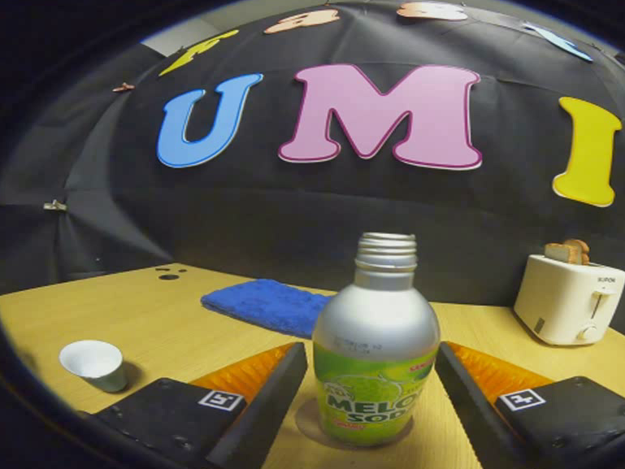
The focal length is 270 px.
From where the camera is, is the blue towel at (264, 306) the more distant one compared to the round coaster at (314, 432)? Yes.
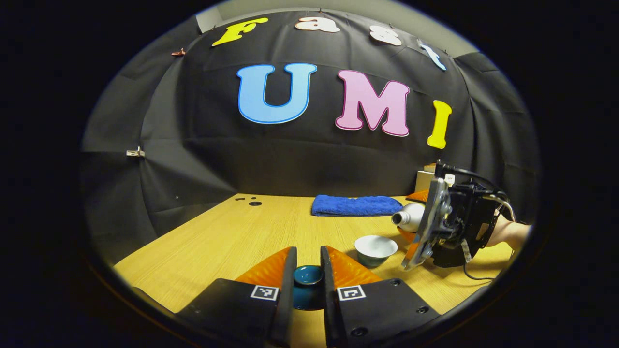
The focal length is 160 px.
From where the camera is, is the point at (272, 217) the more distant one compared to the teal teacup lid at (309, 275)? Yes.
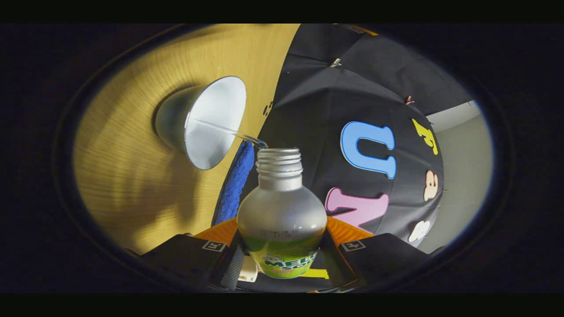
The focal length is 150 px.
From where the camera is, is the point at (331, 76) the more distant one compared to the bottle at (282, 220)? Yes.
